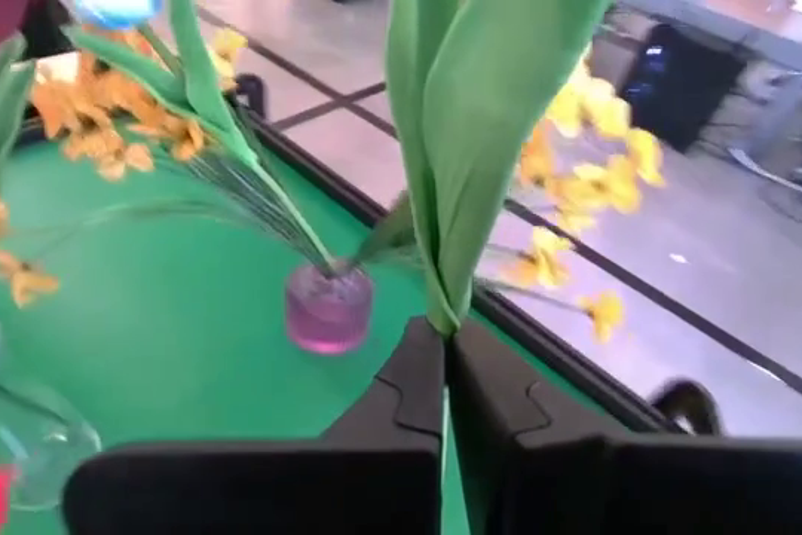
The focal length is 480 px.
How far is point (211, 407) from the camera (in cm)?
36.8
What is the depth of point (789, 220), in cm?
218.9
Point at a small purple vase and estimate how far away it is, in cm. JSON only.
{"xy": [328, 303], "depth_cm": 36.7}
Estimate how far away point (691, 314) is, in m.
1.70
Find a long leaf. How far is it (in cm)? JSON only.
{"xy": [481, 60], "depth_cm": 9.5}
